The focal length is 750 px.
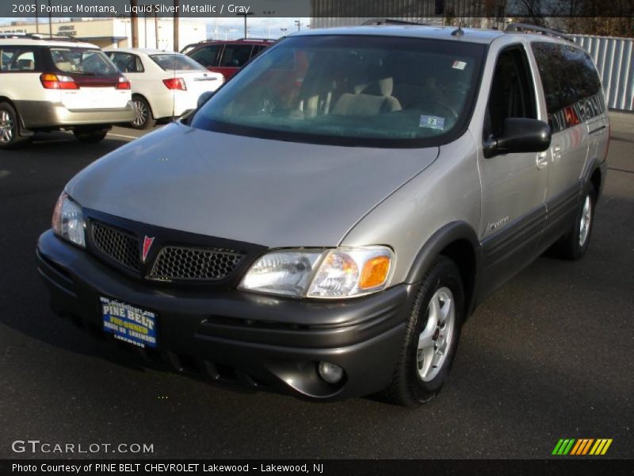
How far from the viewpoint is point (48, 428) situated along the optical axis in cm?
331

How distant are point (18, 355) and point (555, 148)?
3554 mm

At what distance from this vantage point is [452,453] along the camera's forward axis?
3238mm

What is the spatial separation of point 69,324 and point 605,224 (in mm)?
5527

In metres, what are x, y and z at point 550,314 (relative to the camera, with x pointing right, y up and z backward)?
(1.56, -0.51, -5.00)

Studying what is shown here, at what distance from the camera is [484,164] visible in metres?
3.92

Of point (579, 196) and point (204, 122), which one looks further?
point (579, 196)

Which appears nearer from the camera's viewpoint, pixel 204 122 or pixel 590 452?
pixel 590 452

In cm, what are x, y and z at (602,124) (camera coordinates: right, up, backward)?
(239, 95, -626)

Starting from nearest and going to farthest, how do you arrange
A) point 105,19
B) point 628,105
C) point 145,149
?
point 145,149
point 628,105
point 105,19

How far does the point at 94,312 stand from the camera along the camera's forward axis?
3.29 metres

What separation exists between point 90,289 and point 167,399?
27.3 inches

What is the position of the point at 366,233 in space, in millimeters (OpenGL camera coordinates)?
(203, 18, -3074)

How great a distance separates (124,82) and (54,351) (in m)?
8.77

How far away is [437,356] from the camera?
3.66 meters

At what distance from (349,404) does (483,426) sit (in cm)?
63

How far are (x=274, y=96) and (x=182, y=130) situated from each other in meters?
0.59

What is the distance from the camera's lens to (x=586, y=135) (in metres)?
5.69

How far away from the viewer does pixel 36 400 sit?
3566 mm

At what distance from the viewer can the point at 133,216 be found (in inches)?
129

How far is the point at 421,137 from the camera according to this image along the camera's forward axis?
152 inches

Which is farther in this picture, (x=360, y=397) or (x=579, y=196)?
(x=579, y=196)

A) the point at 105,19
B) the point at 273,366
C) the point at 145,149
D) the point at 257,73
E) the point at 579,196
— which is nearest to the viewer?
the point at 273,366
